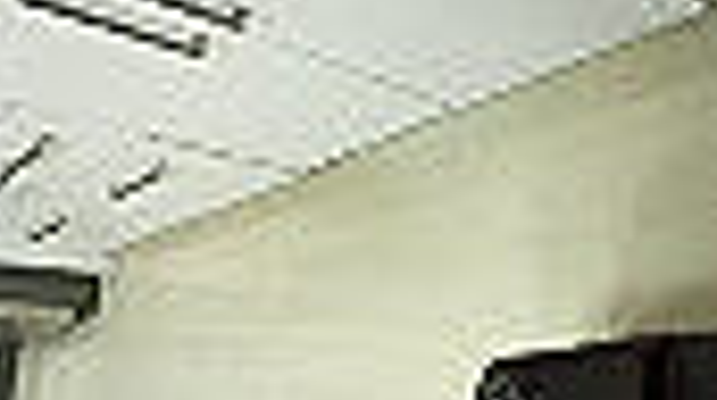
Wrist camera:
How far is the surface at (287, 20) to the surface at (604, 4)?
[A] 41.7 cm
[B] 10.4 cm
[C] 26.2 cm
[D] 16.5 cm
A
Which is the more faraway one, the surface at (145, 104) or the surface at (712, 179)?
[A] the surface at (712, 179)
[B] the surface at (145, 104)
B
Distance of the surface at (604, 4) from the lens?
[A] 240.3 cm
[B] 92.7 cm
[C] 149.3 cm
B
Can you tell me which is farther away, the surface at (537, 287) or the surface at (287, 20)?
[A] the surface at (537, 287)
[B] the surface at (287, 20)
A
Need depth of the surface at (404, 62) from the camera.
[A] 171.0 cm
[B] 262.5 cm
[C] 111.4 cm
C
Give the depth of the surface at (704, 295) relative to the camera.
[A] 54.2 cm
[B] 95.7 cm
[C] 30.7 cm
B
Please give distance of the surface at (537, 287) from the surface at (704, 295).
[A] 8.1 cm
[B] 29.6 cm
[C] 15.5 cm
B
